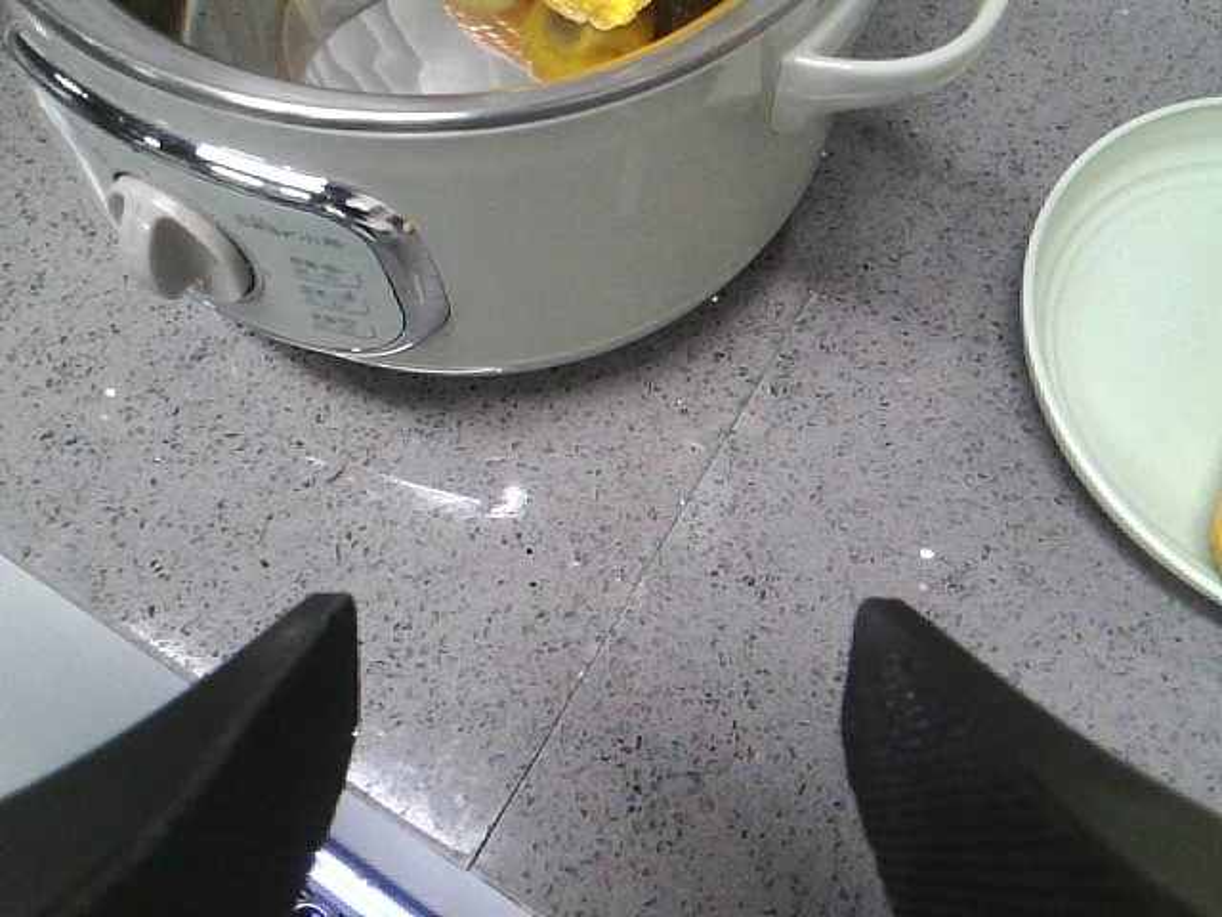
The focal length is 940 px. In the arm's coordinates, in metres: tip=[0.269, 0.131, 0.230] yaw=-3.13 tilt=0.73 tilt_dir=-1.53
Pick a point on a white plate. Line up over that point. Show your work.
White plate: at (1121, 277)
Going straight down, the gripper lands at: (614, 734)
Gap right in the picture ≈ 0.177 m
Gap up in the picture ≈ 0.157 m
Picture right, in the arm's axes = (cos(yaw), sin(yaw)) = (cos(-3.13), sin(-3.13)) = (-1.000, -0.012)
Picture up, in the arm's axes = (-sin(yaw), cos(yaw)) = (0.012, -1.000)
Move = gap right · picture right + gap up · picture up = 0.177 · (-1.000, -0.012) + 0.157 · (0.012, -1.000) = (-0.175, -0.159) m
New position = tip + move = (0.269, 0.131) + (-0.175, -0.159) = (0.094, -0.028) m
Length of the move = √((-0.175)² + (-0.159)²) = 0.236 m
Lined up to begin with (within 0.02 m)? 0.236 ≥ 0.02, so no
